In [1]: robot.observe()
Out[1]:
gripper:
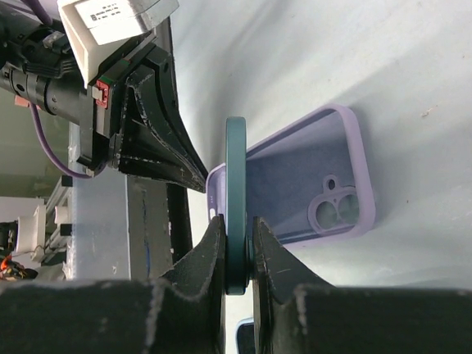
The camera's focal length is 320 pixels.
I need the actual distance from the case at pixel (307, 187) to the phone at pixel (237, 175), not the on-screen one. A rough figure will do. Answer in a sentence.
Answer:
I get 10 cm.
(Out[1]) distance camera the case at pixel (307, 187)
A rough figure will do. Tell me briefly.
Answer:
Looks like 21 cm.
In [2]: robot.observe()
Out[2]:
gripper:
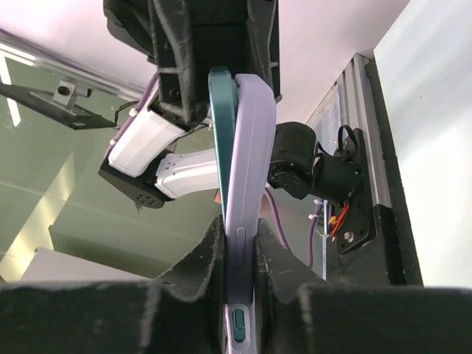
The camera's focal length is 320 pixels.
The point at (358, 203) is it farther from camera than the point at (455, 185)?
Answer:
Yes
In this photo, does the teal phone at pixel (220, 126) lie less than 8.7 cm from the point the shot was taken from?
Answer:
No
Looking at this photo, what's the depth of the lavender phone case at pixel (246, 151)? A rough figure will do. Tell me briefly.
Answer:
Somewhere near 11 cm.
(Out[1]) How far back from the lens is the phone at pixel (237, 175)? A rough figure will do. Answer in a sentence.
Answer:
The phone at pixel (237, 175) sits about 12 cm away.
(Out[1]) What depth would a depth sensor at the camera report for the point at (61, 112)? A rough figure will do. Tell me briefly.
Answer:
Somewhere near 24 cm.
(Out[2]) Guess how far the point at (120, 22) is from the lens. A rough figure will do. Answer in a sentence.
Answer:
It's about 29 cm away.
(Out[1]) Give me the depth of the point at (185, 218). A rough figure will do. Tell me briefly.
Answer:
About 35 cm from the camera.
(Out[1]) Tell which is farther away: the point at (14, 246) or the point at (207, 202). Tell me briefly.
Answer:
The point at (14, 246), by depth.
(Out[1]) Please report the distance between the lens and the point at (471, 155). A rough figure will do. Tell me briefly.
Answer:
About 14 cm.
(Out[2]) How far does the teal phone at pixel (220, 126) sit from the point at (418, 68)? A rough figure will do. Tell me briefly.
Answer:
Roughly 41 cm.
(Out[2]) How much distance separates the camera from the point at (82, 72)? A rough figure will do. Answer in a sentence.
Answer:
It's 77 cm away.
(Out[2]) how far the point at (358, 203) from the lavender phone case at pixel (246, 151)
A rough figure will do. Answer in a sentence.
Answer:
The distance is about 35 cm.
